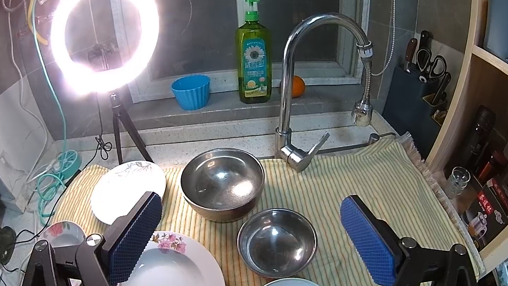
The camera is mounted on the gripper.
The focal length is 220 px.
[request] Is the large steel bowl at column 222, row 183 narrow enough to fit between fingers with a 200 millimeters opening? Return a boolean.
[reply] true
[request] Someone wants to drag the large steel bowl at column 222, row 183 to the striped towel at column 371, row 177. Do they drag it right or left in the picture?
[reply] right
